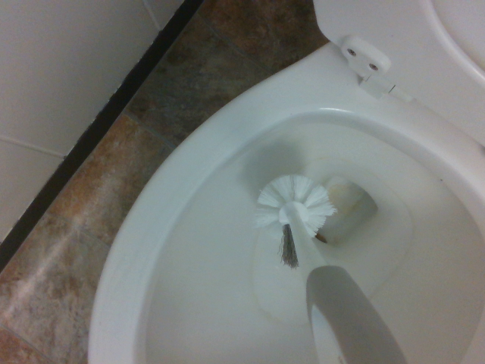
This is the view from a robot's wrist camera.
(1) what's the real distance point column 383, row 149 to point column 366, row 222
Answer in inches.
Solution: 6 in.
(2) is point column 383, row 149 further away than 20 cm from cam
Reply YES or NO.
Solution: YES.
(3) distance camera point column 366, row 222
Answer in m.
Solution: 0.62 m.
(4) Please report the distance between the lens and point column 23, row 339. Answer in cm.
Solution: 75 cm.
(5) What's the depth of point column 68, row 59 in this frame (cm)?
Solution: 52 cm.
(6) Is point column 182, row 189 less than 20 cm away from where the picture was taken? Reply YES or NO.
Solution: NO.
